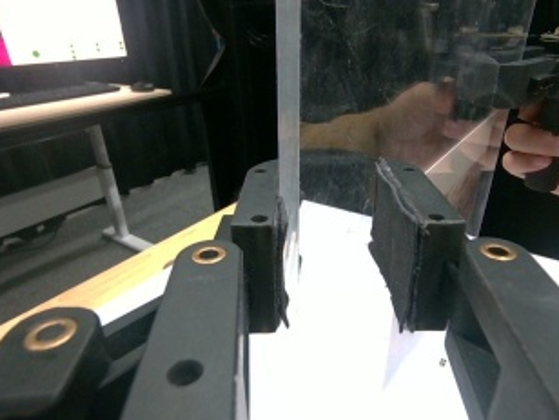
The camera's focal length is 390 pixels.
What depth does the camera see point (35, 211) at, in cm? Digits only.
170.5
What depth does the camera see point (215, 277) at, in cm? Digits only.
7.1
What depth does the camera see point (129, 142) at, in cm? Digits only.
242.3
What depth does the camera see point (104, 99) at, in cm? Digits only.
143.7
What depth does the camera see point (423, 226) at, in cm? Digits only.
8.1
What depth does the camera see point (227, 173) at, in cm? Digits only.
181.9
